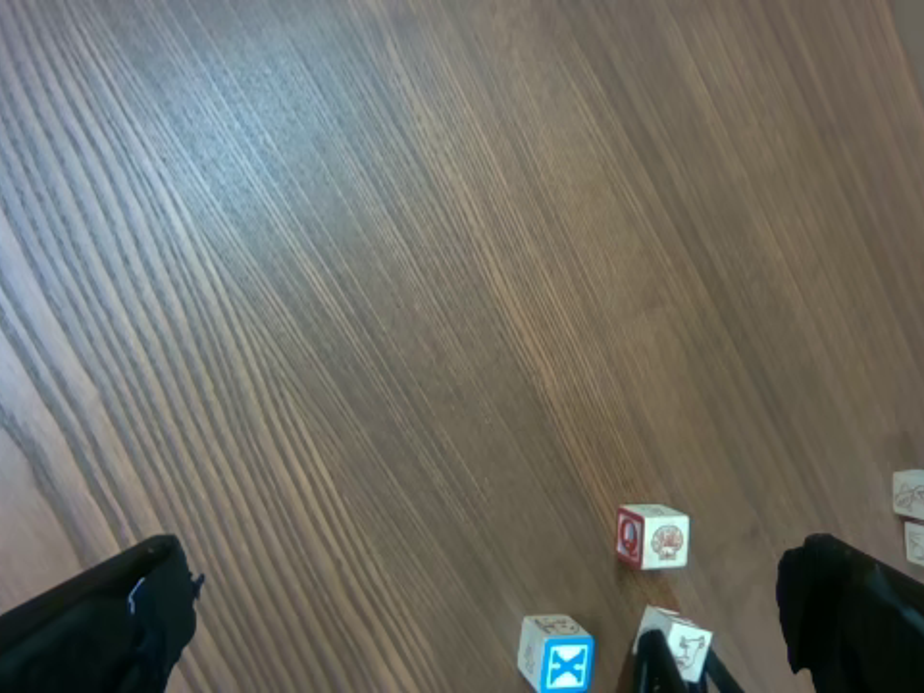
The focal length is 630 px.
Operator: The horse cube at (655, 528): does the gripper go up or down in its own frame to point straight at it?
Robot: Down
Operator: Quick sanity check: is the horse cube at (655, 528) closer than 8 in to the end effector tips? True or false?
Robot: False
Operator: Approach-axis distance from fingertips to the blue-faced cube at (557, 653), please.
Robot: Around 15.3 cm
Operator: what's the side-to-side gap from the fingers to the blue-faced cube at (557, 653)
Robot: 3.3 cm to the right
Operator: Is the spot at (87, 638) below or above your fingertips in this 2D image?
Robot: Below
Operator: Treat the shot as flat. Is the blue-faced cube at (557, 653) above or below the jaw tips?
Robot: Below
